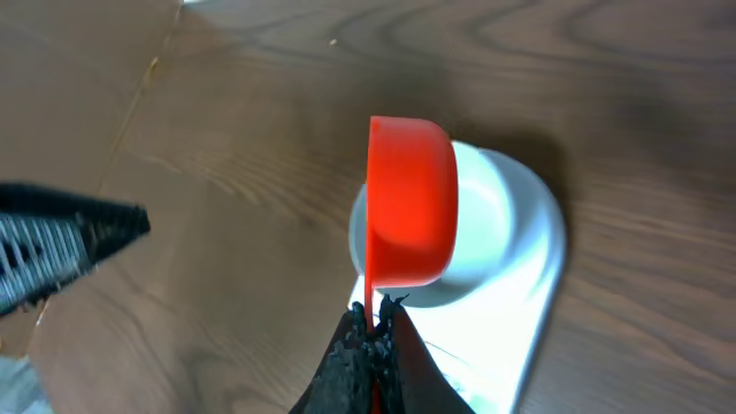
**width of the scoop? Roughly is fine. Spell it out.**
One inch

